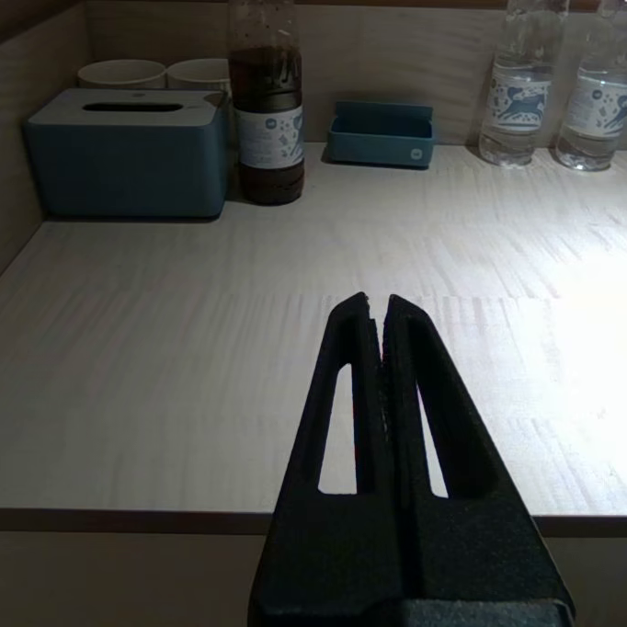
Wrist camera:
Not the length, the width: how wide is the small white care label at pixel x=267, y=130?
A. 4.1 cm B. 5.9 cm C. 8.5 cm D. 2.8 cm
B
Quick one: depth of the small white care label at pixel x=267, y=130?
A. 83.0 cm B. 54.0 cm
B
